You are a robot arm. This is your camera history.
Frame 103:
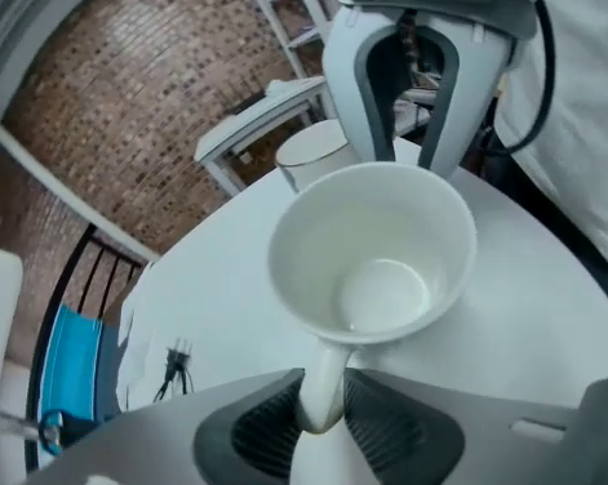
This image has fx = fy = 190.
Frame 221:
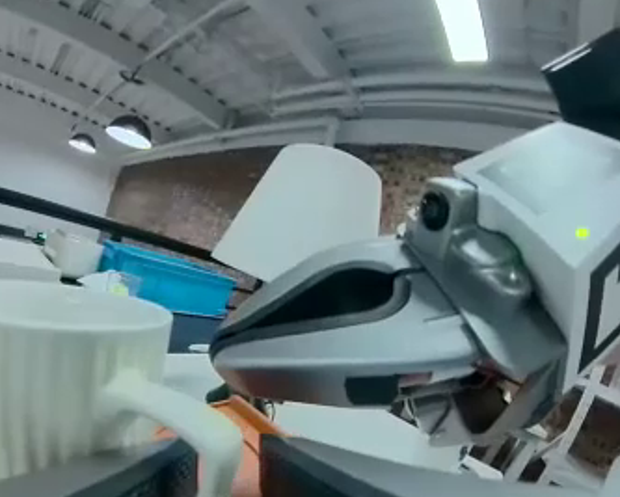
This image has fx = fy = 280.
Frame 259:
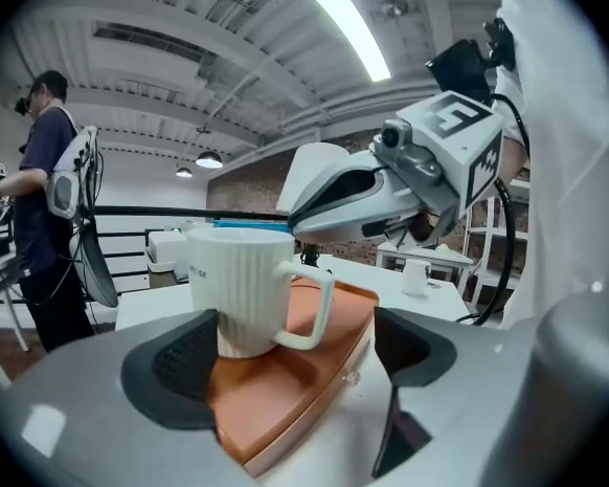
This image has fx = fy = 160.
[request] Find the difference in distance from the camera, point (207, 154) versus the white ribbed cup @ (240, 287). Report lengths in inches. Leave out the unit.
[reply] 90.5
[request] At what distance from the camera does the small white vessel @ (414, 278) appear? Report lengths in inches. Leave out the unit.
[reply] 14.8
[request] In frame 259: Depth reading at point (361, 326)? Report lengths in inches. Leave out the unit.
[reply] 6.4
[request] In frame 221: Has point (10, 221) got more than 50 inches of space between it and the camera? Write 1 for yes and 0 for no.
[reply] 1
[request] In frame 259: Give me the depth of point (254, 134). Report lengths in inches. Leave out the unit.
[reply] 127.2
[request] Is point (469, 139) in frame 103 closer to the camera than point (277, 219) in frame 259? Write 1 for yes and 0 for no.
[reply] 1
